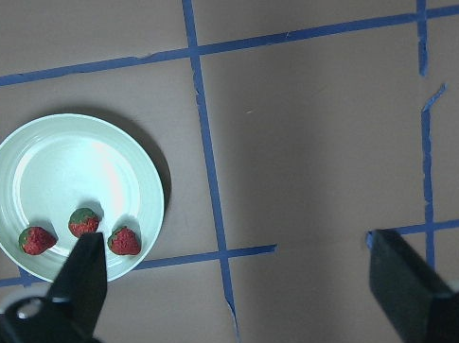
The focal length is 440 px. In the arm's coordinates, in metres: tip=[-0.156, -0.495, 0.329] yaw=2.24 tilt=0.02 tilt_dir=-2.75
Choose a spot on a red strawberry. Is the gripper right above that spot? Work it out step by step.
Red strawberry: pixel (123, 242)
Where the gripper would land: (221, 114)
Error right in the picture ≈ -0.107 m
Error up in the picture ≈ -0.134 m
Picture right, in the arm's axes = (cos(yaw), sin(yaw)) = (cos(2.24), sin(2.24)) = (-0.620, 0.784)
Picture up, in the arm's axes = (-sin(yaw), cos(yaw)) = (-0.784, -0.620)
Move = error right · picture right + error up · picture up = -0.107 · (-0.620, 0.784) + (-0.134) · (-0.784, -0.620) = (0.171, -0.001) m
New position = tip + move = (-0.156, -0.495) + (0.171, -0.001) = (0.015, -0.496) m
Distance to move = √(0.171² + (-0.001)²) = 0.171 m
Lined up (within 0.02 m)? 0.171 ≥ 0.02, so no
